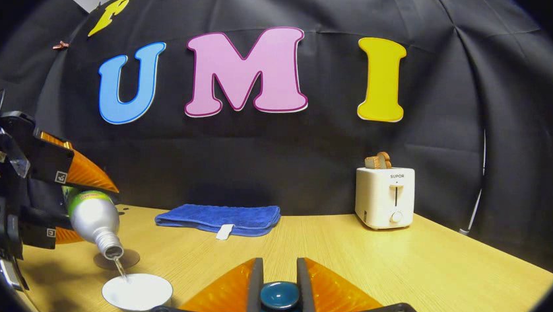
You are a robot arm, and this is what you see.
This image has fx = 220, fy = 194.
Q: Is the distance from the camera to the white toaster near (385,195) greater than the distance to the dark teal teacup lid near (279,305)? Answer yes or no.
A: yes
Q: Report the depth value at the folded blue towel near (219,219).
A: 59.8 centimetres
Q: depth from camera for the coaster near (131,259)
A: 30.1 centimetres
